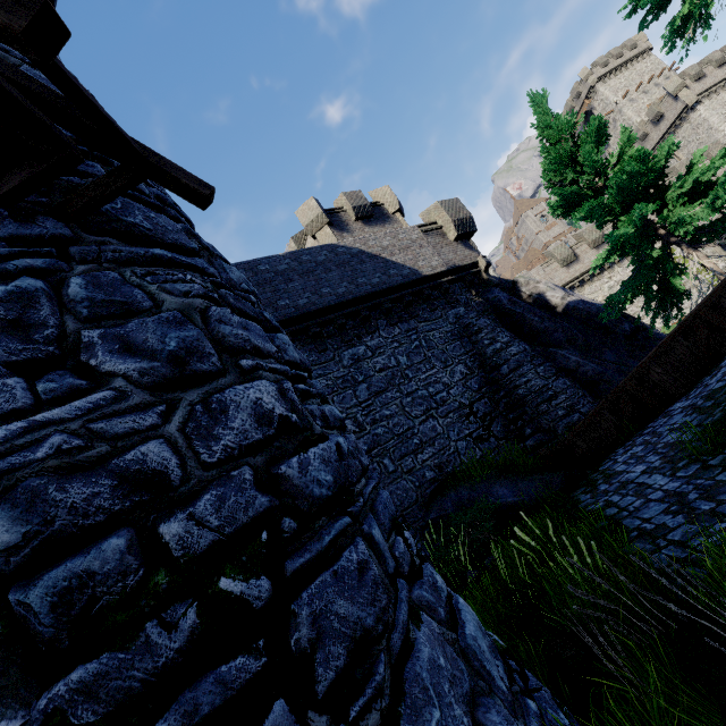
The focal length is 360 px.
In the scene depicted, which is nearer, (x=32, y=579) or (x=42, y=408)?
(x=32, y=579)

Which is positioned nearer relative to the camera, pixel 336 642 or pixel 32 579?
pixel 32 579

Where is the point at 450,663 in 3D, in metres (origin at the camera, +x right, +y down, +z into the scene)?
(0.59, 2.00, 2.42)

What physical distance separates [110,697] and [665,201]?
16633mm

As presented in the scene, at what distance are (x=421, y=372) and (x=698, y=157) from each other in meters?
11.4

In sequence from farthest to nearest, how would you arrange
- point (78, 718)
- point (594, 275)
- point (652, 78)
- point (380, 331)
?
point (652, 78) > point (594, 275) > point (380, 331) > point (78, 718)

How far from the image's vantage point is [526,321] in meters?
14.5

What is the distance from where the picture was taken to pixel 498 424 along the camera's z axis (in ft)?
41.2

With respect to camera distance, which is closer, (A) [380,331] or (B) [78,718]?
(B) [78,718]

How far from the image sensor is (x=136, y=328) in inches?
88.6

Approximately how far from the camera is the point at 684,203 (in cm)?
1209

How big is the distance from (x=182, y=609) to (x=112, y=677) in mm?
286

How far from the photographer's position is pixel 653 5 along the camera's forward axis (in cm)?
1552

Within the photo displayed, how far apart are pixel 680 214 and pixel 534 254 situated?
2923 inches

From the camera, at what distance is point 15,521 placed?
142 cm

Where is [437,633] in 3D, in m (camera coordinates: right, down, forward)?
(0.52, 1.90, 2.55)

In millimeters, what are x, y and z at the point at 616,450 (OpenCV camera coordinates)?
(6373, 2210, 9125)

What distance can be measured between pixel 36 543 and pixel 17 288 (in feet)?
5.09

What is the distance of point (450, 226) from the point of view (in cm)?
1561

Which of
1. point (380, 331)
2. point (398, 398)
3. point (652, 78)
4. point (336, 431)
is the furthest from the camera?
point (652, 78)

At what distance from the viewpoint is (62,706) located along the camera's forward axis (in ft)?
4.24

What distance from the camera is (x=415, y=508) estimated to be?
10320mm

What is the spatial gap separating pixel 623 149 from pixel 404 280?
8.55 m
